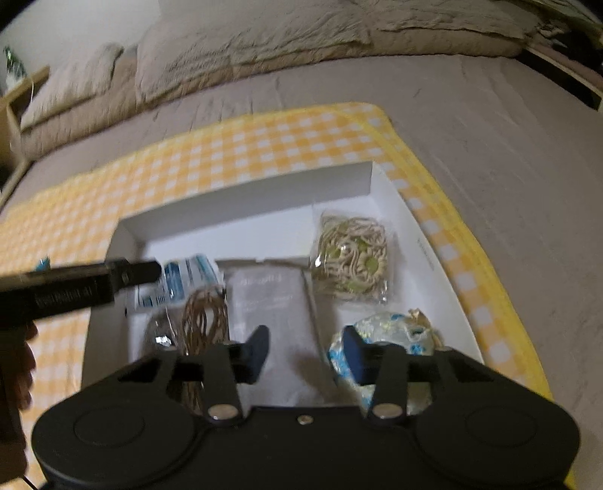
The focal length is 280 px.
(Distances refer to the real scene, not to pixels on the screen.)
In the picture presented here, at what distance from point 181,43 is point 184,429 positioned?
2.973 feet

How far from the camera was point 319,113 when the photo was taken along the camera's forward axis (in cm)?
45.3

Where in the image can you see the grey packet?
[271,302]

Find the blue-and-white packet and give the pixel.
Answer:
(185, 279)

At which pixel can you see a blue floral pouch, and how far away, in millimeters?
(392, 332), 181 millimeters

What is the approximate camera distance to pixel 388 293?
23.4 centimetres

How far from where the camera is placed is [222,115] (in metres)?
0.500

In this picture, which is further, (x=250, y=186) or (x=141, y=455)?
(x=250, y=186)

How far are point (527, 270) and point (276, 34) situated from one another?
815 mm

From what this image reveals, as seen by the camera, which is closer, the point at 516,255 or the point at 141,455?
the point at 141,455

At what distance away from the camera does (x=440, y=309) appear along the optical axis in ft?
0.692

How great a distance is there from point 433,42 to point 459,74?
8.40 inches

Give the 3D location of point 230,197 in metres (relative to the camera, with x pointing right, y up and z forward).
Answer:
(-0.087, 0.073, 0.301)

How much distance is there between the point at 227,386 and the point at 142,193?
1.417 feet

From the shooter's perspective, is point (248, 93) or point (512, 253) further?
point (248, 93)

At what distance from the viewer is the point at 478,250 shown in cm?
26.8

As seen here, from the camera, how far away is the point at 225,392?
0.205 feet

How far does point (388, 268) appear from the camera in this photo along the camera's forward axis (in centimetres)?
24.0

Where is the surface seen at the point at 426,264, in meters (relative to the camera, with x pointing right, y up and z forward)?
(0.102, -0.002, 0.228)

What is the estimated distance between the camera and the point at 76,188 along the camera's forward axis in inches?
17.11

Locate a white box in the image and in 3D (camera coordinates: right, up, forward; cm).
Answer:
[245,211], at (-7.3, 5.9, 31.7)
